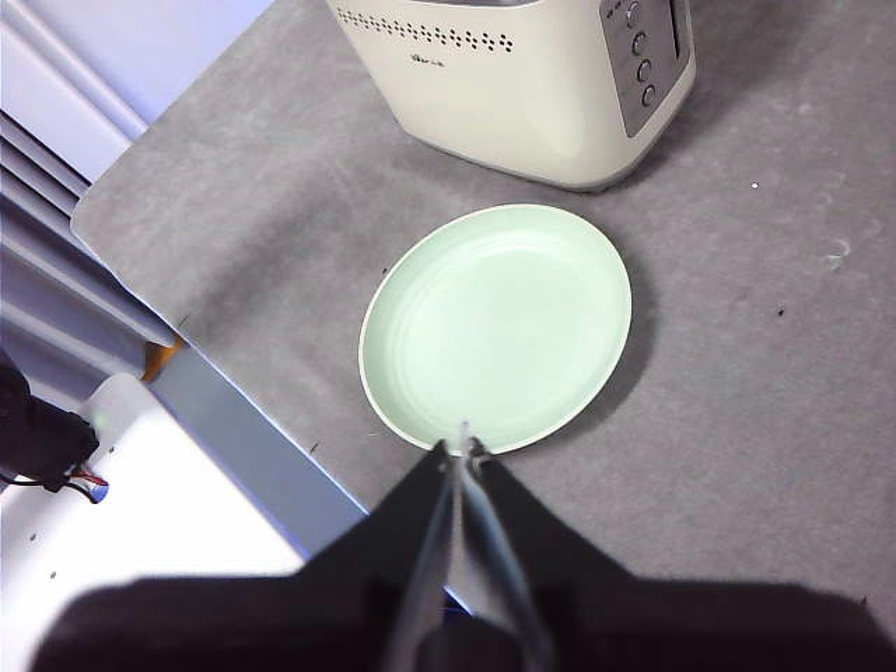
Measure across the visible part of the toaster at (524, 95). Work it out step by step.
Physical span ≈ 24.0 cm
Opposite edges: (382, 95), (686, 95)
Apparent span = 686 - 382 = 304 px
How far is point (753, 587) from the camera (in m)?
0.059
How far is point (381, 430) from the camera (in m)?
0.456
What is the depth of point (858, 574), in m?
0.306
